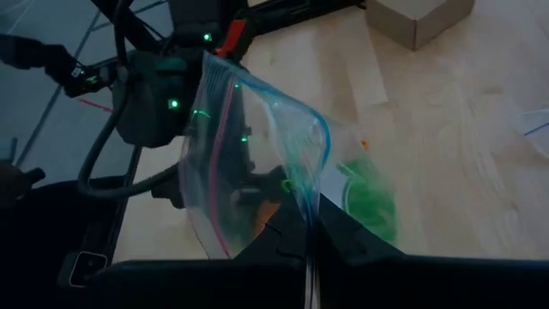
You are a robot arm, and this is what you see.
Query: How much do I need to move up or down, in my own frame, to center the gripper on the cardboard box @ (410, 21) (inches)? Roughly is fine.
Result: 4 up
Query: How far must I translate sideways so my jaws align with the cardboard box @ (410, 21) (inches)? Roughly is fine.
Result: 7 right
Query: Would the cardboard box @ (410, 21) remain out ahead of the end effector after it moves 20 inches forward?
Result: no
